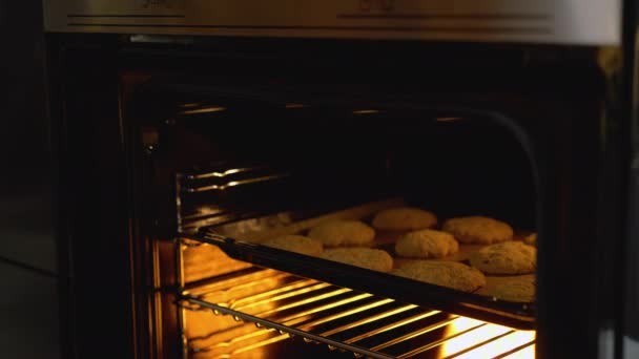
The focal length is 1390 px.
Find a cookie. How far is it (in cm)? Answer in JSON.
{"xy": [444, 274], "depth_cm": 148.5}
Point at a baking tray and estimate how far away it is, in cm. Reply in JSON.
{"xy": [361, 275], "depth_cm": 140.4}
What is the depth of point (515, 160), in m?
1.610
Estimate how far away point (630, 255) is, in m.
1.125
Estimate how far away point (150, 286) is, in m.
1.530
